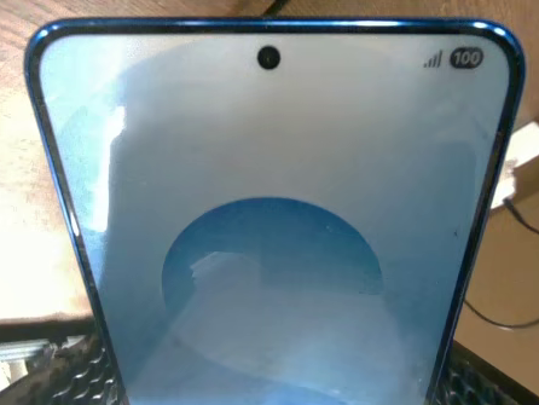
How far are the tips of the gripper jaws from the phone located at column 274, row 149?
Answer:
0.054 meters
